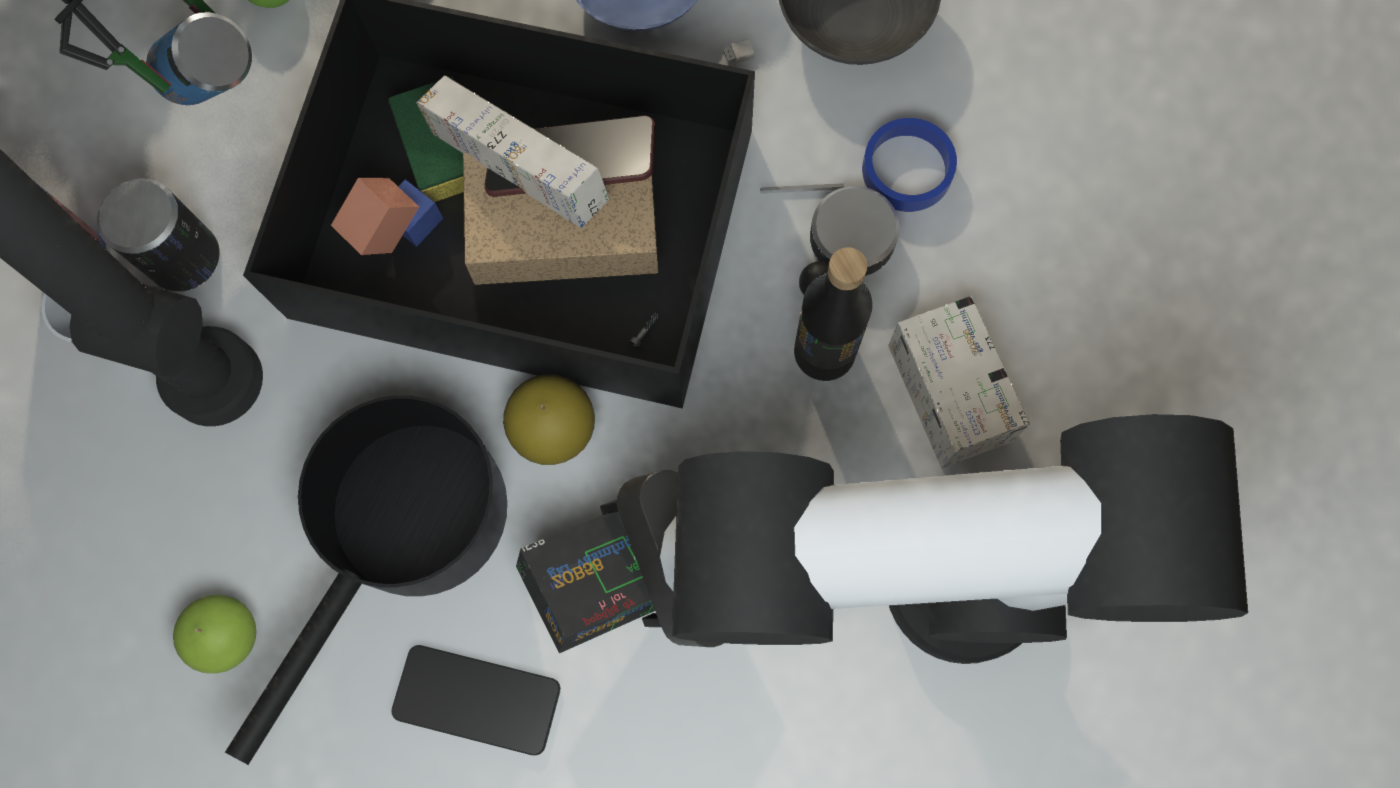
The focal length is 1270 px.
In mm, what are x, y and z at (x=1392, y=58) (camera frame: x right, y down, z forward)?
(712, -345, 1301)

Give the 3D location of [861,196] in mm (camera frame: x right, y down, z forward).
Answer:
(157, -192, 1231)

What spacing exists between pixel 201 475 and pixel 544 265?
38.7cm

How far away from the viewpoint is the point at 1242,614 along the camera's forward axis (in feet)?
2.58

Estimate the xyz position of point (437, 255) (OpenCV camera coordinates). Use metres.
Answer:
(-0.260, -0.137, 1.255)

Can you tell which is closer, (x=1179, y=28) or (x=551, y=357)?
(x=551, y=357)

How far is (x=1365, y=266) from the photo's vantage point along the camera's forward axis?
1.24 meters

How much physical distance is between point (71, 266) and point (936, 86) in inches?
32.59

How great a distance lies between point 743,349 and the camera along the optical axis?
4.030 ft

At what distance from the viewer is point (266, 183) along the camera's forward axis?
4.206 feet

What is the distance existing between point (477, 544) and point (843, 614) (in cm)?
33.8

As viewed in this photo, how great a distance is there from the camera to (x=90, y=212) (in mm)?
1276

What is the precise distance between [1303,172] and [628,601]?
80.1 centimetres

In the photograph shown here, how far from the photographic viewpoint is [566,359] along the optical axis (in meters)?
1.14

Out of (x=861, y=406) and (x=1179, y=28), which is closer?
(x=861, y=406)

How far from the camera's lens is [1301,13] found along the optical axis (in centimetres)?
131.6

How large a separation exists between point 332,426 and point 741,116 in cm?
46.2

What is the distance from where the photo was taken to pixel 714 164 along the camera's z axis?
4.190 feet

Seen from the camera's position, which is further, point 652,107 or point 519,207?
point 652,107

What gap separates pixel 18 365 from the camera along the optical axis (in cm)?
123.5

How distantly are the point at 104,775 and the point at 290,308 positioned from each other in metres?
0.45
